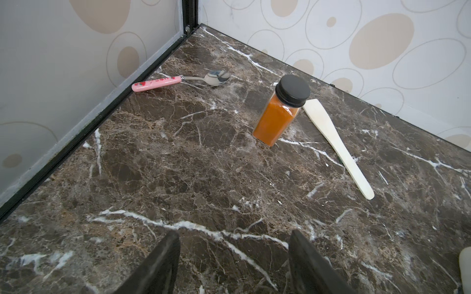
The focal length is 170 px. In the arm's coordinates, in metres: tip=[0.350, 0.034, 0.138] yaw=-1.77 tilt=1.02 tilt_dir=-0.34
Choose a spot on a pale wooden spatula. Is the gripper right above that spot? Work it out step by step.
Pale wooden spatula: pixel (313, 107)
Going straight down, the gripper lands at: (210, 246)
Offset right in the picture ≈ 0.204 m
Offset up in the picture ≈ 0.245 m
Picture right, in the arm's axes = (cos(yaw), sin(yaw)) = (cos(-1.77), sin(-1.77)) = (-0.198, -0.980)
Picture up, in the arm's axes = (-sin(yaw), cos(yaw)) = (0.980, -0.198)
Move = offset right · picture right + offset up · picture up = 0.204 · (-0.198, -0.980) + 0.245 · (0.980, -0.198) = (0.200, -0.248) m
Goal = tip + move = (0.350, 0.034) + (0.200, -0.248) = (0.550, -0.214) m
Length of the move = √(0.200² + (-0.248)²) = 0.319 m
Lined up (within 0.02 m)? 0.319 ≥ 0.02, so no
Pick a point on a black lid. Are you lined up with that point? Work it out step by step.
Black lid: pixel (292, 90)
Going straight down, the gripper lands at: (210, 246)
Offset right in the picture ≈ 0.080 m
Offset up in the picture ≈ 0.157 m
Picture right, in the arm's axes = (cos(yaw), sin(yaw)) = (cos(-1.77), sin(-1.77)) = (-0.198, -0.980)
Picture up, in the arm's axes = (-sin(yaw), cos(yaw)) = (0.980, -0.198)
Move = offset right · picture right + offset up · picture up = 0.080 · (-0.198, -0.980) + 0.157 · (0.980, -0.198) = (0.138, -0.109) m
Goal = tip + move = (0.350, 0.034) + (0.138, -0.109) = (0.488, -0.075) m
Length of the move = √(0.138² + (-0.109)²) = 0.176 m
Lined up (within 0.02 m)? 0.176 ≥ 0.02, so no
